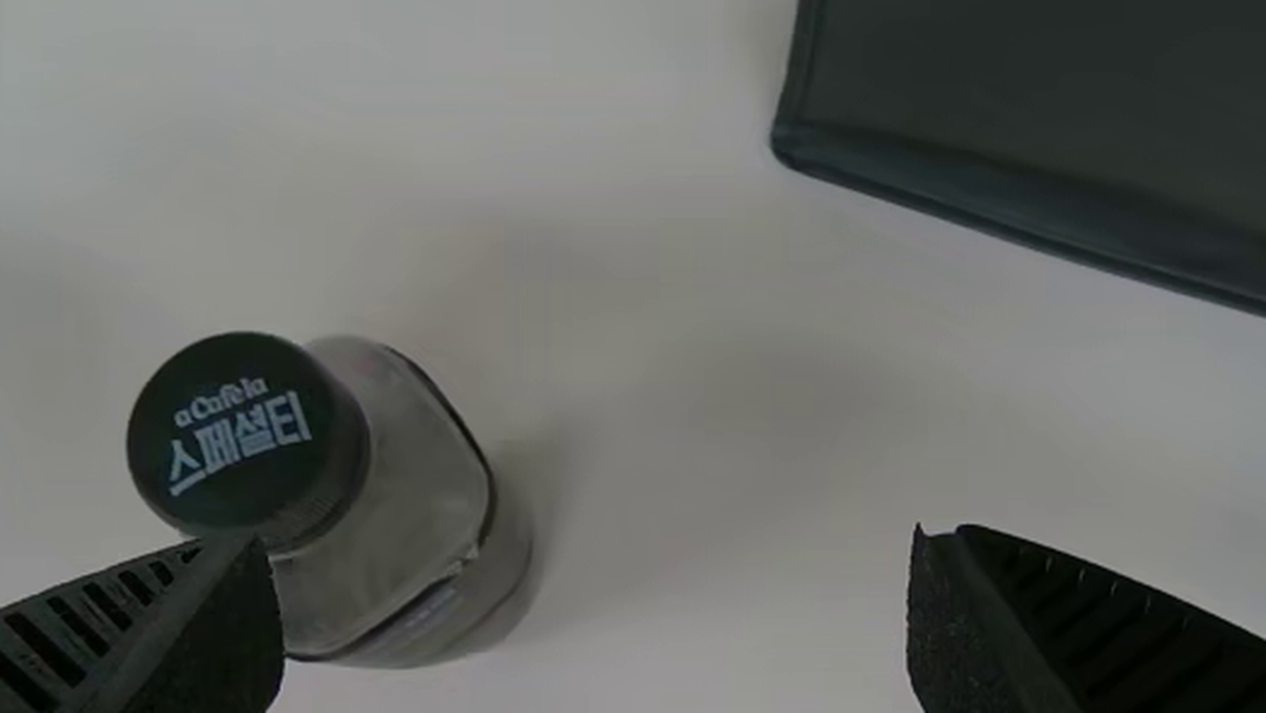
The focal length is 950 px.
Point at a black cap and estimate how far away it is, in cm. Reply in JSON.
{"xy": [250, 438], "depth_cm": 16.8}
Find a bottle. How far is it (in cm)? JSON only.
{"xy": [324, 448], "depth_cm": 17.0}
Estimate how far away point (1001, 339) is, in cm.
34.1
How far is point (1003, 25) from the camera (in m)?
0.264
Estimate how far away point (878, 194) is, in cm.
35.3
